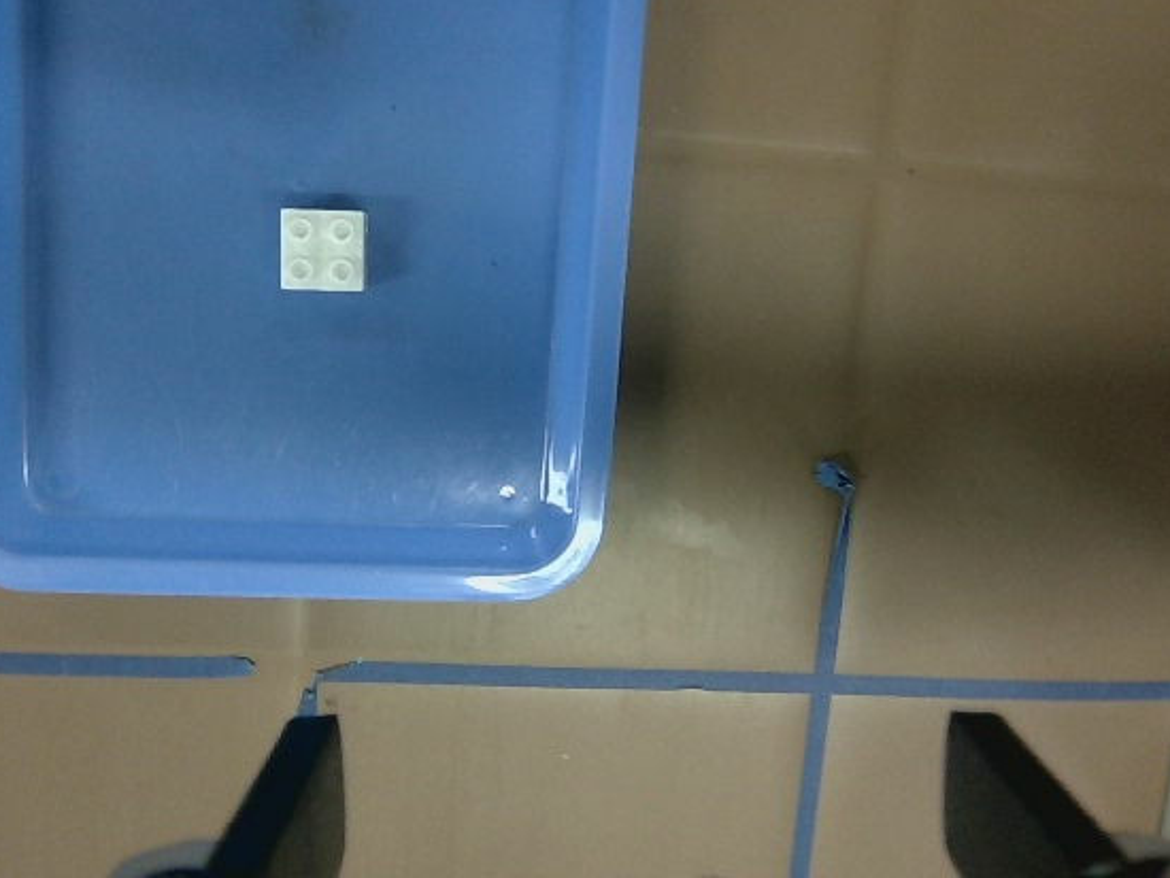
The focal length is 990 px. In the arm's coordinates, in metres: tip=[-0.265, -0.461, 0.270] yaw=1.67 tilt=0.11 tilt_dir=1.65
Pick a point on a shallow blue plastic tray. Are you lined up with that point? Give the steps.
Shallow blue plastic tray: at (175, 49)
Going straight down, the gripper lands at: (534, 431)
Error right in the image ≈ -0.140 m
Error up in the image ≈ 0.160 m
Image right, in the arm's axes = (cos(yaw), sin(yaw)) = (cos(1.67), sin(1.67)) = (-0.099, 0.995)
Image up, in the arm's axes = (-sin(yaw), cos(yaw)) = (-0.995, -0.099)
Move = error right × image right + error up × image up = -0.140 × (-0.099, 0.995) + 0.160 × (-0.995, -0.099) = (-0.145, -0.155) m
Target = tip + move = (-0.265, -0.461) + (-0.145, -0.155) = (-0.410, -0.616) m
Distance to move = √((-0.145)² + (-0.155)²) = 0.212 m
Lined up (within 0.02 m)? 0.212 ≥ 0.02, so no
